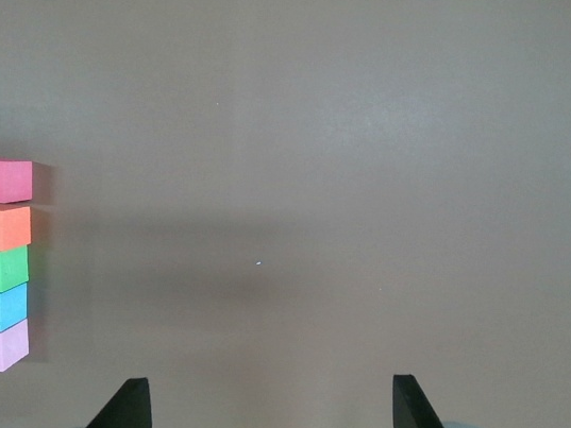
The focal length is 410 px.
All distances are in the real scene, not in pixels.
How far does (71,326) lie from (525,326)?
74.1cm

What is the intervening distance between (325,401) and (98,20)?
2.257 feet

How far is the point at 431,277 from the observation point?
2.084 ft

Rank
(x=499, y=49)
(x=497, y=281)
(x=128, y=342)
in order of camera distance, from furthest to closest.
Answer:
1. (x=128, y=342)
2. (x=497, y=281)
3. (x=499, y=49)

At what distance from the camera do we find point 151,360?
0.681 m

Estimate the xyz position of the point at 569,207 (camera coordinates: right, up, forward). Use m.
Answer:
(0.431, 0.010, 0.607)

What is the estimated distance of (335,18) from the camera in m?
0.592

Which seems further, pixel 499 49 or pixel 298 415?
pixel 298 415

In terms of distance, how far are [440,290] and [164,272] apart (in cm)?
44.0

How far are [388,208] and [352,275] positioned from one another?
11.9 centimetres

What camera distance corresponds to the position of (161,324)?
0.672 m

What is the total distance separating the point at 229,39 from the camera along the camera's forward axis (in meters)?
0.605

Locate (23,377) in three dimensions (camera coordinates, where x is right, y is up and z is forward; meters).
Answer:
(-0.446, -0.280, 0.699)

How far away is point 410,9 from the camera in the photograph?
22.99 inches

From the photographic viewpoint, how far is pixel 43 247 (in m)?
0.665

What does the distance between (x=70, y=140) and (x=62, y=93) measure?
6.9 centimetres

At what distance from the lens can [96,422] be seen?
0.117m

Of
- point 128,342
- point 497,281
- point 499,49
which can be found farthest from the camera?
point 128,342

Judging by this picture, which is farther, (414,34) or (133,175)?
(133,175)

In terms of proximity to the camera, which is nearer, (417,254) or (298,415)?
(417,254)

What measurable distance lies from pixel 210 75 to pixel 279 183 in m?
0.186

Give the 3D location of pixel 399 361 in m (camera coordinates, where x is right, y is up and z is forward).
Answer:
(0.187, -0.243, 0.658)

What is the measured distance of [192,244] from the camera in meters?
0.650
